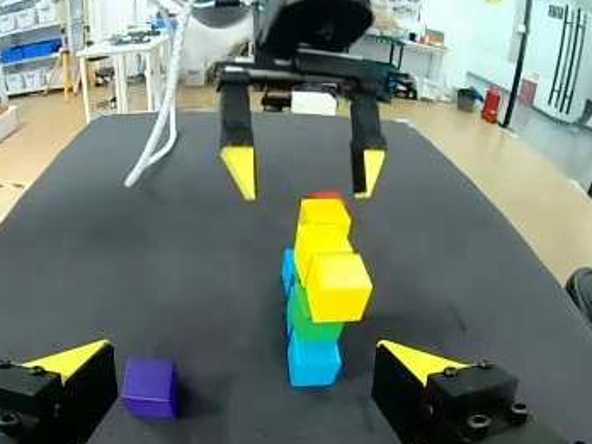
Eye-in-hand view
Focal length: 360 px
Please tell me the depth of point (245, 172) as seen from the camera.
246 mm
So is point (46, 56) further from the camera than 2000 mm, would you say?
yes
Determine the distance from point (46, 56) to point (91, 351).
4702 mm
